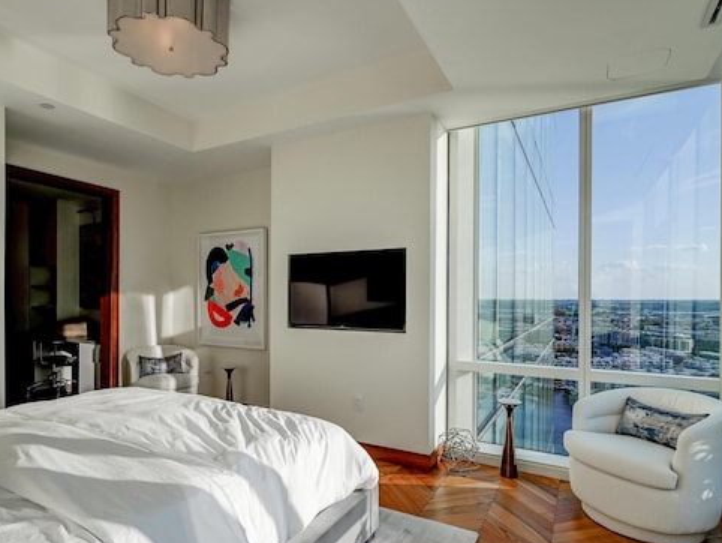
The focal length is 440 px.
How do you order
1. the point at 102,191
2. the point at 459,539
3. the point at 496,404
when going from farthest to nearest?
1. the point at 102,191
2. the point at 496,404
3. the point at 459,539

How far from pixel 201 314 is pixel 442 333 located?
2768 millimetres

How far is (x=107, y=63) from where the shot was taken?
3.12 m

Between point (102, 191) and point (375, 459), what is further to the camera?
point (102, 191)

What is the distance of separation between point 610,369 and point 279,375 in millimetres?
2594

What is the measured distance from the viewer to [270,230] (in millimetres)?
4209

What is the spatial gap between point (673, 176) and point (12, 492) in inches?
154

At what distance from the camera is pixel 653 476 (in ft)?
7.47

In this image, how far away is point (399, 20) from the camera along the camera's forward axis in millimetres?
2779

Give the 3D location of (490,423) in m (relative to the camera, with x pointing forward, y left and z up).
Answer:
(3.62, -1.04, -1.24)

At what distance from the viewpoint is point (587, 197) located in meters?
3.35

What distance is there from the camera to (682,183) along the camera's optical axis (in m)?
3.13

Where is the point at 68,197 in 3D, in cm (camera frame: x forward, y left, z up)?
(516, 353, 88)

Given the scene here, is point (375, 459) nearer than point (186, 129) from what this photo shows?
Yes

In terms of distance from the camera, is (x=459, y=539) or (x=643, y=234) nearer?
(x=459, y=539)

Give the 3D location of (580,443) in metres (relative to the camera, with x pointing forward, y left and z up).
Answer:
(2.61, -1.26, -1.00)

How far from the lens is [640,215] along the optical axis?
322 cm

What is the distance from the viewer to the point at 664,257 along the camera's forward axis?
314 centimetres

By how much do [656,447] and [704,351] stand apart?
2.79ft

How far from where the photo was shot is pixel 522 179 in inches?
144

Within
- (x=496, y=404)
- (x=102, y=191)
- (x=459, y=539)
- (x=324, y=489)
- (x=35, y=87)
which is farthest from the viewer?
(x=102, y=191)

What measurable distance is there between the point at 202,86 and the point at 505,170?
248 centimetres

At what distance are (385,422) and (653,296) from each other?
207 centimetres
